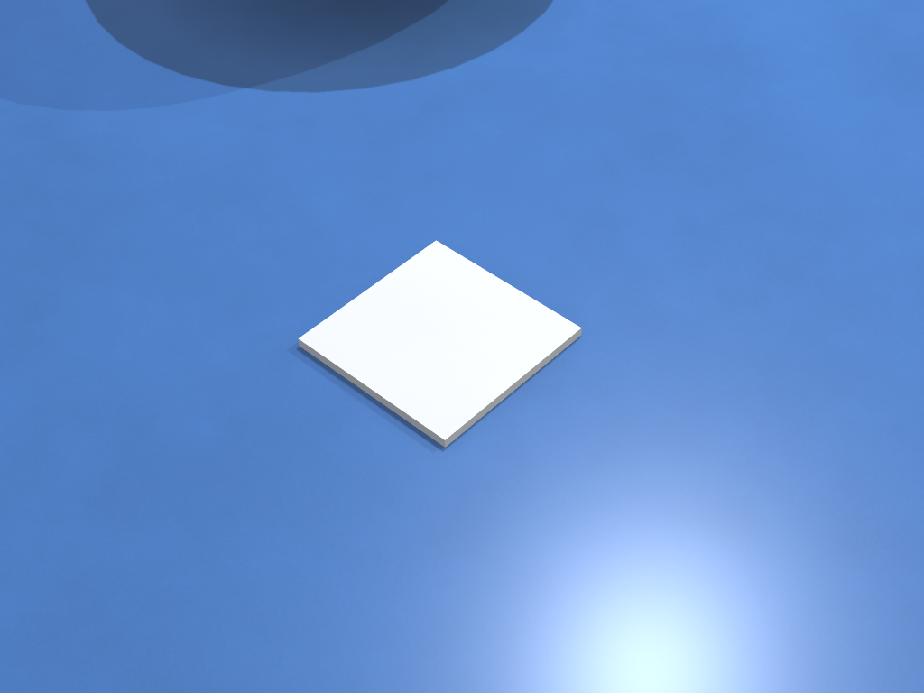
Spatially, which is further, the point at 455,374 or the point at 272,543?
the point at 455,374

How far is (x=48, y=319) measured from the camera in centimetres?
44.0

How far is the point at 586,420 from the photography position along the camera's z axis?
40.8 cm

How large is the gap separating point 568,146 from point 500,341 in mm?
103

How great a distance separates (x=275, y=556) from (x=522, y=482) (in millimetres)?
70

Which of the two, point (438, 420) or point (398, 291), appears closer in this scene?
point (438, 420)

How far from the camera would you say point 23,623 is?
14.22 inches

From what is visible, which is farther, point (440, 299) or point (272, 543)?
point (440, 299)

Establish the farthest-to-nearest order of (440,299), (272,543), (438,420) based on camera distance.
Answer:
(440,299)
(438,420)
(272,543)

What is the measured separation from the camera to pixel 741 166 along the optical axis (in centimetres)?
48.9

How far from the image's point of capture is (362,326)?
43.2cm

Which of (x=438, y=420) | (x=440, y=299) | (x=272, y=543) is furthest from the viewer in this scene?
(x=440, y=299)

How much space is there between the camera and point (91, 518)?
0.385 metres

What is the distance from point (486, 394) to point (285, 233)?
0.100m

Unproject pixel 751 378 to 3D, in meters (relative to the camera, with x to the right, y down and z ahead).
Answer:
(0.085, 0.009, 0.419)

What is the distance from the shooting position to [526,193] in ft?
1.576

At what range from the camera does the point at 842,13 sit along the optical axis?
0.556m

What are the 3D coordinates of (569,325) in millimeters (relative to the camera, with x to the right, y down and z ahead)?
(33, -6, 431)

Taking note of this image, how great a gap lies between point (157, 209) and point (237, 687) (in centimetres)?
18.8

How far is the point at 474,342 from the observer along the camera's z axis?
0.426 m

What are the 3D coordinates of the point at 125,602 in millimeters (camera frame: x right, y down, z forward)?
(-86, 66, 366)

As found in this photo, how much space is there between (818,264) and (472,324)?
0.114 m

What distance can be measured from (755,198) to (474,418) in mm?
138
